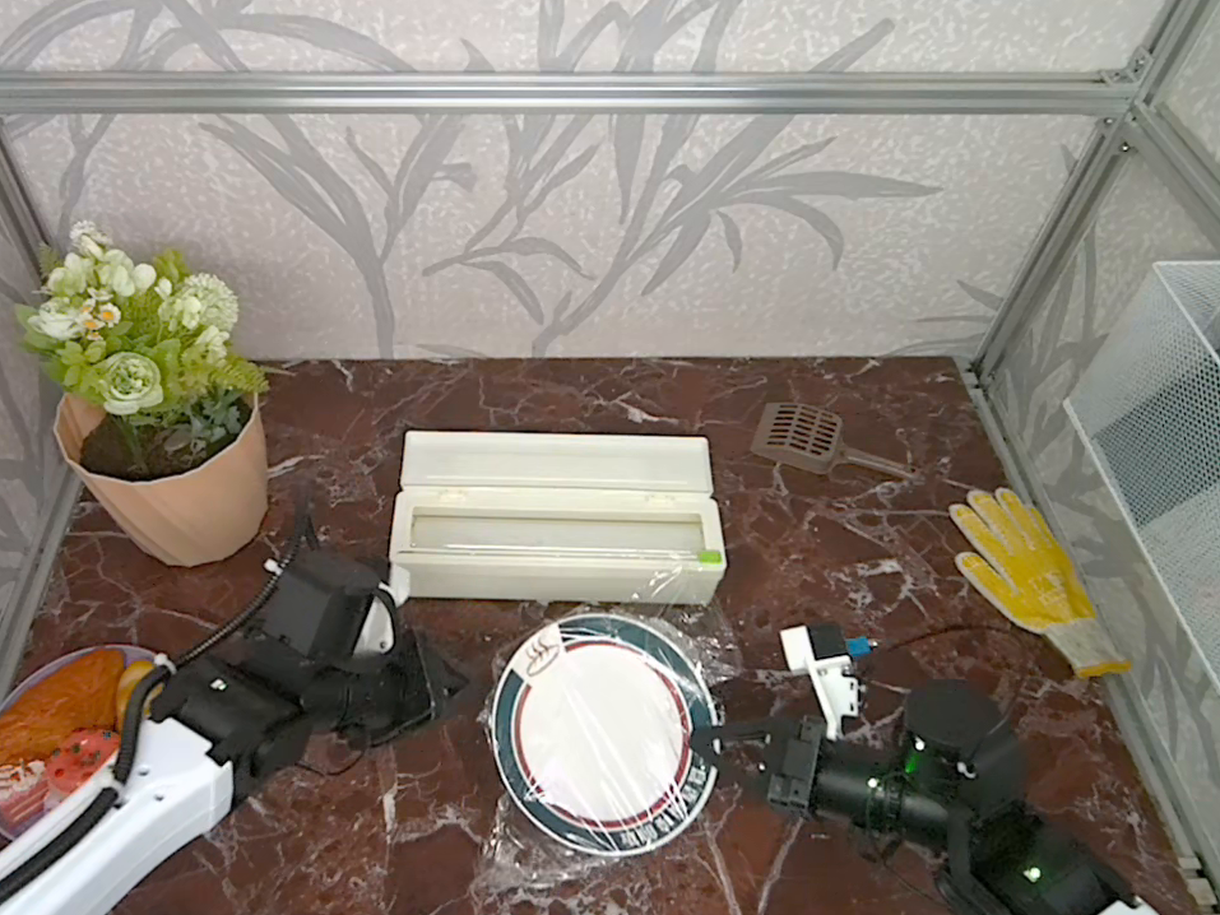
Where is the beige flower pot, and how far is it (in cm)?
(210, 511), 93.2 cm
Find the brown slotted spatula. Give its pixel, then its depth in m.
(808, 439), 1.122 m
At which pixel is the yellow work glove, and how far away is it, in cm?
(1026, 575), 102.4 cm
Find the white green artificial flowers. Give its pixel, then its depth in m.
(138, 347), 0.856 m
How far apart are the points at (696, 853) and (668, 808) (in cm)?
16.7
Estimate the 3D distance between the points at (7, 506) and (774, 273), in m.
0.961
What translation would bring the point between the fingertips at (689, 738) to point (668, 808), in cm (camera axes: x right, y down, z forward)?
-2.1, 4.5, -2.6
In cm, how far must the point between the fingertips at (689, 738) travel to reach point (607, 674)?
7.9
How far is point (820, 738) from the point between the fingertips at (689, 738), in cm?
10.9
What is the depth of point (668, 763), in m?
0.734
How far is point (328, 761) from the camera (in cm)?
89.9
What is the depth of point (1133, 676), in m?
1.004
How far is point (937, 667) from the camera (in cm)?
96.3
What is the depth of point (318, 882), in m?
0.830
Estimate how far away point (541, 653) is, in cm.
74.9
